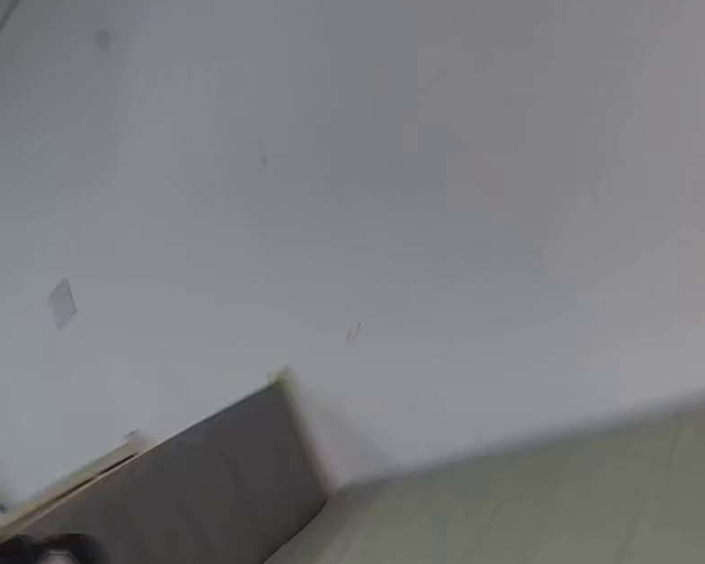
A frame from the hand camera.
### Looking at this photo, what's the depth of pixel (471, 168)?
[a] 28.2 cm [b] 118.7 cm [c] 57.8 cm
b

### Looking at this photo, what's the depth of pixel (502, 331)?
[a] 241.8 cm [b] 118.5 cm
b

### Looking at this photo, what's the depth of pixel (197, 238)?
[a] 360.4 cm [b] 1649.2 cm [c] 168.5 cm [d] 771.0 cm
c

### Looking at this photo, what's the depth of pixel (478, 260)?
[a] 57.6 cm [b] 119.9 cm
b

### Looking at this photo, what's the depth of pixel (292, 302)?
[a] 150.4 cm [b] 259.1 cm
a

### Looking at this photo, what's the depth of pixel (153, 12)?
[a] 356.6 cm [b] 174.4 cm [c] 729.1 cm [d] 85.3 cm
b

